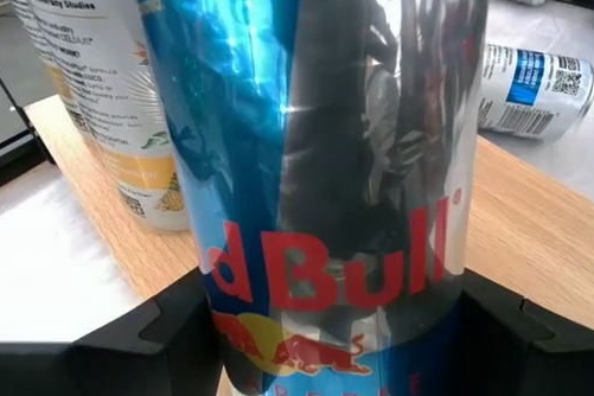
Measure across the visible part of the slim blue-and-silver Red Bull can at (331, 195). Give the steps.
Actual size ≈ 5.1 cm
Endpoints: (184, 195), (470, 195)
Size in the image = 470 − 184 = 286 px
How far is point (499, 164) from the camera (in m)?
0.201
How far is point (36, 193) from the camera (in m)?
0.245
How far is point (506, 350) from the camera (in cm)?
6.3
